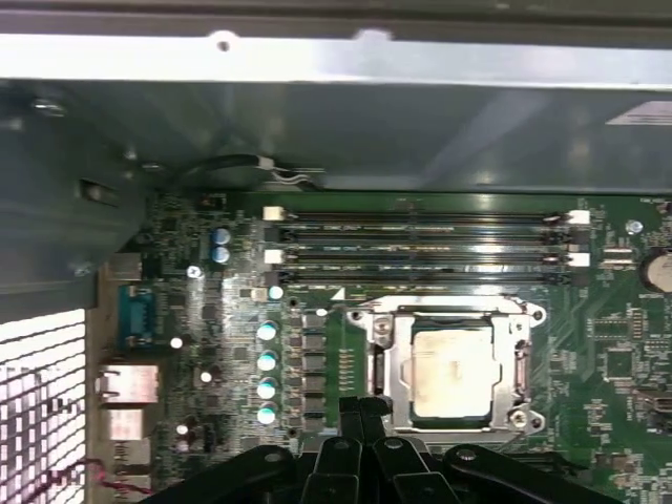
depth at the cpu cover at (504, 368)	0.208 meters.
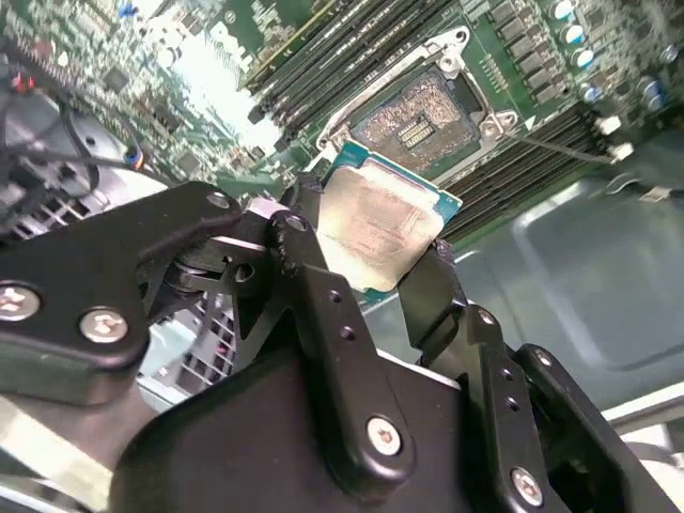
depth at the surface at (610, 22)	0.216 meters.
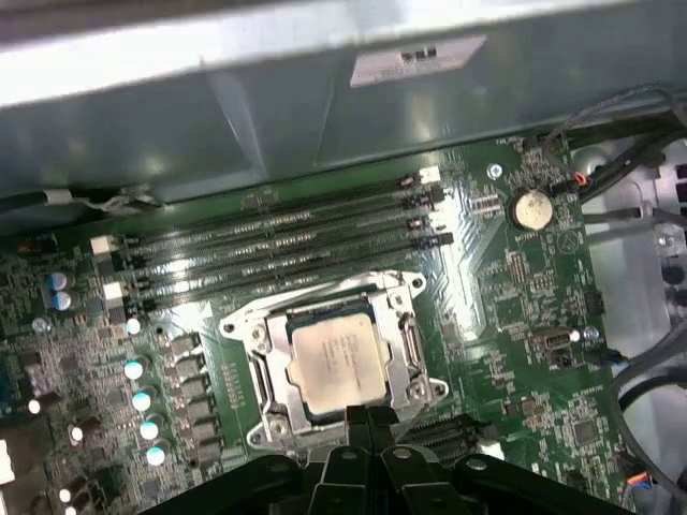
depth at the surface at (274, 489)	0.100 meters.
